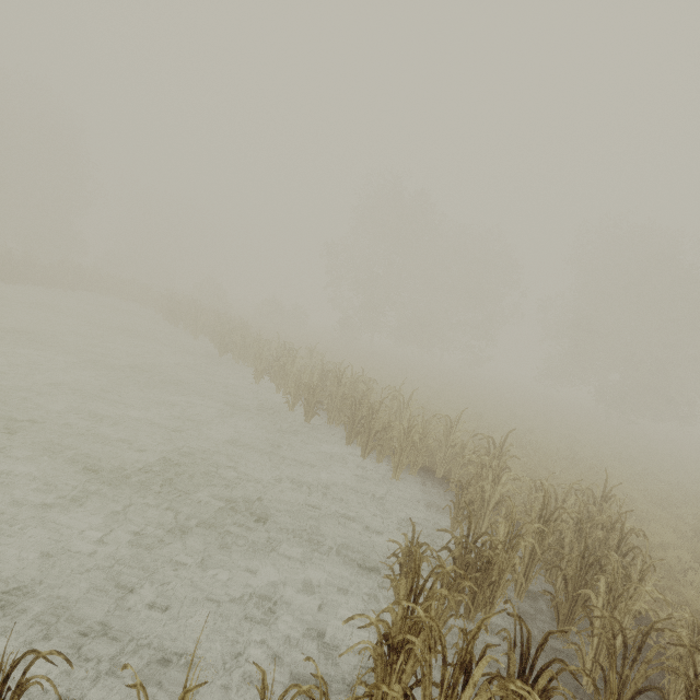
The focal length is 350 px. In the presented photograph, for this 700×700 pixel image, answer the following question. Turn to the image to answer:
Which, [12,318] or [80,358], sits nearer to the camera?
[80,358]

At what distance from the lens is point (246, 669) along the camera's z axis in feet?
12.4

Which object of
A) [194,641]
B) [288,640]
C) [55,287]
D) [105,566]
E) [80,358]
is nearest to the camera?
[194,641]

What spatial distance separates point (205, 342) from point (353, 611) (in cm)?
1803

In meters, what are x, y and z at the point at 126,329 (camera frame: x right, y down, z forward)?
(-11.92, -1.08, 18.66)

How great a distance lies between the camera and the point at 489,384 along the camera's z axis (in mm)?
34562

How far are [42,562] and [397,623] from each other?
457 centimetres

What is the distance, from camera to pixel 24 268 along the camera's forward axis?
894 inches

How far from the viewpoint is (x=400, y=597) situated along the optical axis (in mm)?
3305

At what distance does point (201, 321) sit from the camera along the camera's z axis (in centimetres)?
1992

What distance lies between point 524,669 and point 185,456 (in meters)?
7.13

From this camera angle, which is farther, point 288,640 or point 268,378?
point 268,378

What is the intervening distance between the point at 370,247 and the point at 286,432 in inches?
1197

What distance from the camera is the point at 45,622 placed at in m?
3.77

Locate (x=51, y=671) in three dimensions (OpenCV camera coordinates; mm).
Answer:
(-2852, 3072, 3350)

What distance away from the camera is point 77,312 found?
19859mm

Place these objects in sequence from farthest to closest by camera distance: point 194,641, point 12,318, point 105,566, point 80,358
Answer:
1. point 12,318
2. point 80,358
3. point 105,566
4. point 194,641

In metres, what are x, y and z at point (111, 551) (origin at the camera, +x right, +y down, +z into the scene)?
(-3.35, 2.83, 4.91)

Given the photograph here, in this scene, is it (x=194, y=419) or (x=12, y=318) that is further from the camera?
(x=12, y=318)

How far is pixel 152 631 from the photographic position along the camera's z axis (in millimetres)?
3934
